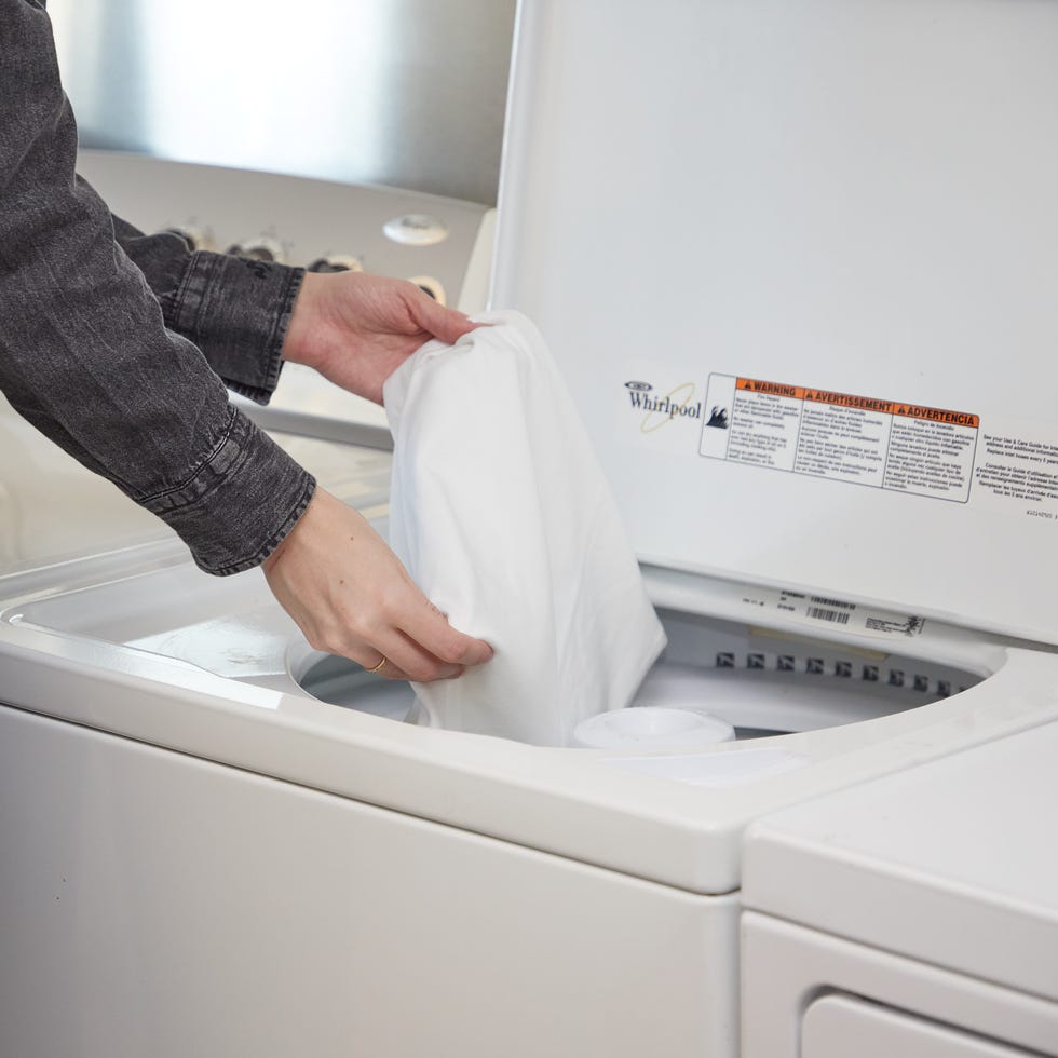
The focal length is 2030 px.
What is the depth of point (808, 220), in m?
1.488
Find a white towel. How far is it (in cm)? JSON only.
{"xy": [514, 536], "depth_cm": 136.0}
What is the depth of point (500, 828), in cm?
112.4
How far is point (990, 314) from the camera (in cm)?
142.8
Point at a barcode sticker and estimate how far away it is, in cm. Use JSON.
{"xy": [832, 613], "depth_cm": 152.0}
